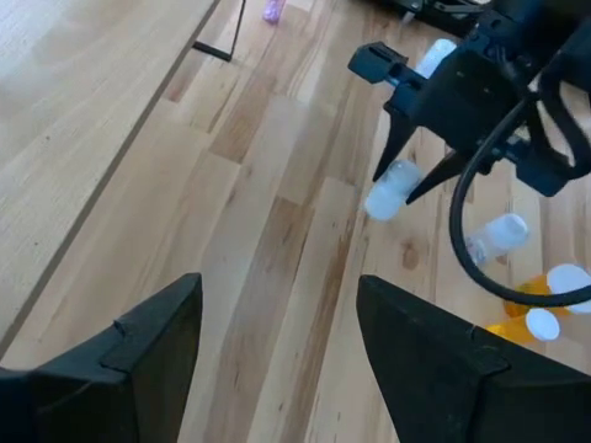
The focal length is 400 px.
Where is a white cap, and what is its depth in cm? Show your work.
Location: (542, 325)
Edge pixels: (526, 324), (558, 324)
Span in pixels = 558 - 526 = 32 px
Physical span ≈ 2.7 cm
Distance = focal length * physical span / span in pixels = 400 * 2.7 / 32 = 33.8 cm
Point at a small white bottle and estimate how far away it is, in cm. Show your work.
Location: (501, 235)
Edge pixels: (489, 223), (506, 253)
Span in pixels = sqrt((506 - 489)^2 + (253 - 223)^2) = 34 px
Physical span ≈ 3.5 cm
Distance = focal length * physical span / span in pixels = 400 * 3.5 / 34 = 41.2 cm
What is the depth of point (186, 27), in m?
0.28
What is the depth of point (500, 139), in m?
0.27
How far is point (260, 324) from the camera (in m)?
0.35
